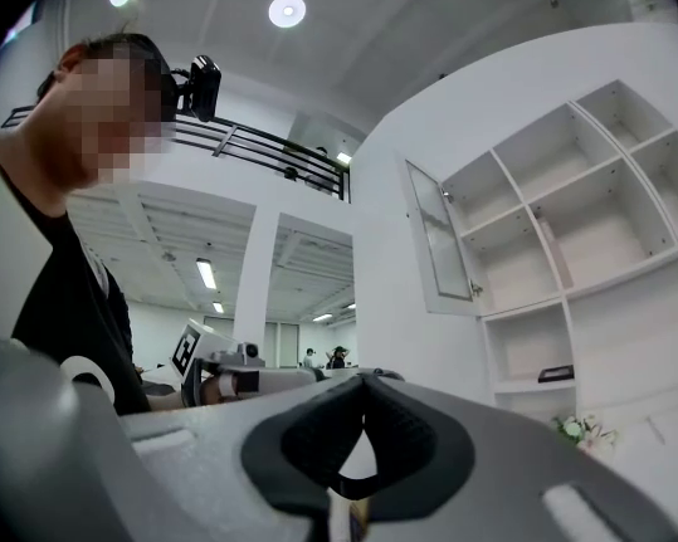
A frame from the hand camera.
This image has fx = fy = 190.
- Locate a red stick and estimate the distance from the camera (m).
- This image doesn't seem to have a red stick in it.
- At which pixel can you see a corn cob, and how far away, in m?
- There isn't a corn cob in this view.
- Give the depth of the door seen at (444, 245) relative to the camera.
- Roughly 0.6 m.
